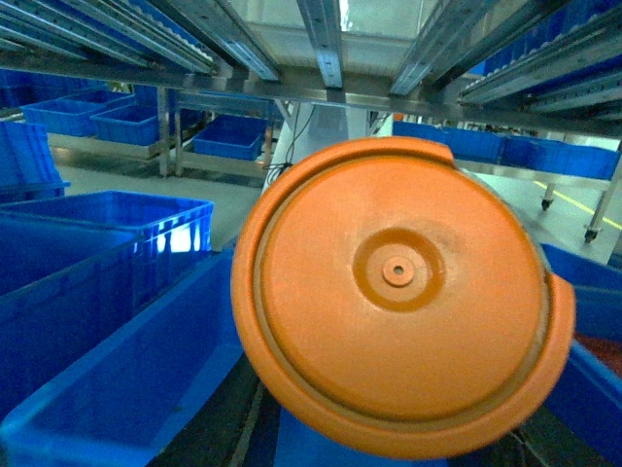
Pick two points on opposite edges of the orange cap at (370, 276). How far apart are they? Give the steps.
Real span ≈ 5.5 cm
Edge pixels: (286, 172), (499, 436)
Apparent span = √((499 − 286)² + (436 − 172)²) = 339 px
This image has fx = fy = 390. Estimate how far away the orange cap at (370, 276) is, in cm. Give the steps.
Distance from the camera = focal length × real span / apparent span = 390 × 5.5 / 339 = 6.3 cm
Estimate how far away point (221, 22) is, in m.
0.518
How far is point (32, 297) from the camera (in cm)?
43.4
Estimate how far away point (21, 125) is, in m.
0.995
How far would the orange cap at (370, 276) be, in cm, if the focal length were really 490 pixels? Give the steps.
Distance from the camera = focal length × real span / apparent span = 490 × 5.5 / 339 = 7.9 cm
